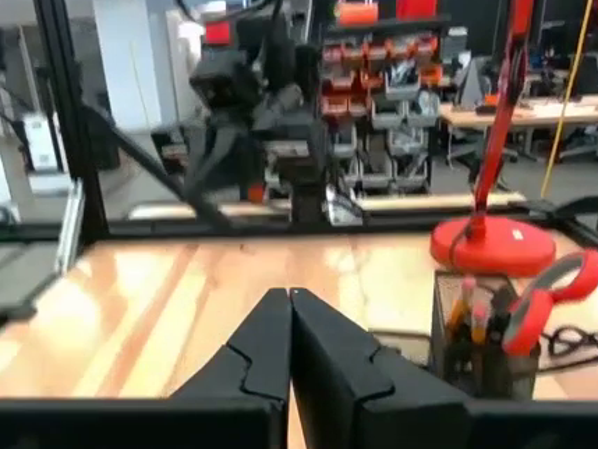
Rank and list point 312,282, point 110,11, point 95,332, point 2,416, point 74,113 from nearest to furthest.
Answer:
1. point 2,416
2. point 95,332
3. point 312,282
4. point 74,113
5. point 110,11

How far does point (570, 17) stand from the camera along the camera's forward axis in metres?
3.624

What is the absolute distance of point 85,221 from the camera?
68.2cm

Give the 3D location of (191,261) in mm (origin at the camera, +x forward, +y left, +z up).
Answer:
(634, 154, -53)

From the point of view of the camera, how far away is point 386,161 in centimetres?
217.8

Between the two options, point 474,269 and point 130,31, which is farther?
point 130,31

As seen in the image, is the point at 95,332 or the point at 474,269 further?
the point at 474,269

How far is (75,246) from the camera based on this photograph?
0.647m

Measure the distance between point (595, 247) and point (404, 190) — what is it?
5.306ft

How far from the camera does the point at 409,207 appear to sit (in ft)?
2.519

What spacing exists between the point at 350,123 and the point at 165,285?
1675 millimetres

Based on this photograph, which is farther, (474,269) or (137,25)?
(137,25)

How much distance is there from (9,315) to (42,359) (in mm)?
108

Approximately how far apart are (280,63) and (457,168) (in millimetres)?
3381

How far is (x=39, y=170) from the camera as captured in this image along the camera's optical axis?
3366mm

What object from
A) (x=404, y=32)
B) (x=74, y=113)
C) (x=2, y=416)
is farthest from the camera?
(x=404, y=32)

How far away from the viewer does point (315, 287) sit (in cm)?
56.2

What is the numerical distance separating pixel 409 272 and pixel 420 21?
5.506ft

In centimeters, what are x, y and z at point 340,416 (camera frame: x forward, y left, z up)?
(6.5, -0.6, -2.7)

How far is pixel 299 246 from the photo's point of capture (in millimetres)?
679

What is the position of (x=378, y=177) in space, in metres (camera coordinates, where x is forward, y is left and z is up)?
(2.206, -0.368, 0.220)

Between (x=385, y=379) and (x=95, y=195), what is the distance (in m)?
0.704

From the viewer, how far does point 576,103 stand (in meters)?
2.352
